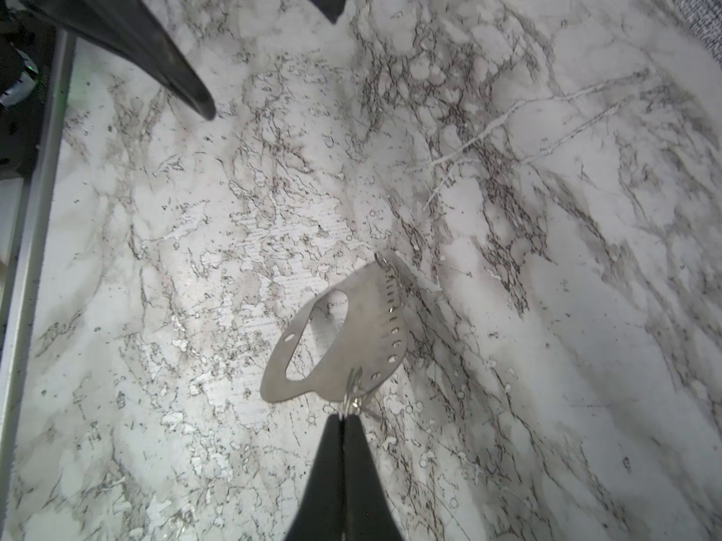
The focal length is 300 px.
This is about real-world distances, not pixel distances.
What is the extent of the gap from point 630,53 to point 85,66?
60.0cm

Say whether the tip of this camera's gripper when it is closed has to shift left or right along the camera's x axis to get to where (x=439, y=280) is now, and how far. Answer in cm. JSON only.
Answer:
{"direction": "right", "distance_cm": 7.1}

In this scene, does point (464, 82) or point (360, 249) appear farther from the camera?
point (464, 82)

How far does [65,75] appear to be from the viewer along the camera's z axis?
29.2 cm

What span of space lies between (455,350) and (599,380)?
111 mm

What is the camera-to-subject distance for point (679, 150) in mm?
314

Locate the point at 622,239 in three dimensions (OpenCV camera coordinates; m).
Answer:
(0.231, -0.026, 0.281)

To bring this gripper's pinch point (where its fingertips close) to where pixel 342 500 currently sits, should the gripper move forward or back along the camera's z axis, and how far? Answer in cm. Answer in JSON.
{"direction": "back", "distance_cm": 2.7}

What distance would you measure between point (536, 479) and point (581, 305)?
0.428 ft

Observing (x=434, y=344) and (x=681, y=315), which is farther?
(x=681, y=315)

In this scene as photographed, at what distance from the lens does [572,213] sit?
0.936 ft

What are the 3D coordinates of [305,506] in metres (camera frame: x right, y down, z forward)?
(-0.011, 0.044, 0.062)

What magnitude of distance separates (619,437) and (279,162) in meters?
0.341

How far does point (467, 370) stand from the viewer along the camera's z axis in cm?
23.8

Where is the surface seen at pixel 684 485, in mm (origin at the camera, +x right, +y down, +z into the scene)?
(223, 139, 227)

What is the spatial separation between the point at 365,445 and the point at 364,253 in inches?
7.40

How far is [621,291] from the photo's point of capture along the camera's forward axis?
0.873ft

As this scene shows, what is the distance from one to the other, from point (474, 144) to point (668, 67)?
25.5 cm

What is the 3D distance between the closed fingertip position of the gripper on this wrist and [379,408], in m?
0.139

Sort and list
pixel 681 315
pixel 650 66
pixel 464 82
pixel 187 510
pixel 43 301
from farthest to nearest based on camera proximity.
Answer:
pixel 650 66 → pixel 464 82 → pixel 681 315 → pixel 43 301 → pixel 187 510

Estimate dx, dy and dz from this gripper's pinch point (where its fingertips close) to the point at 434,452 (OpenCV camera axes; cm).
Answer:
(5.7, 7.3, 12.5)

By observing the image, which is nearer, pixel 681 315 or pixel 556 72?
pixel 681 315

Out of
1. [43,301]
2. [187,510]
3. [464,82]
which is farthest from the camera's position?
[464,82]

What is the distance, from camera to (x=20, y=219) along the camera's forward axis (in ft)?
0.816

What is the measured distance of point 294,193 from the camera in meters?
0.272

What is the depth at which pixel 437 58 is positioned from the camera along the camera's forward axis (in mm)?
332

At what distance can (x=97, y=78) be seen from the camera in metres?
0.295
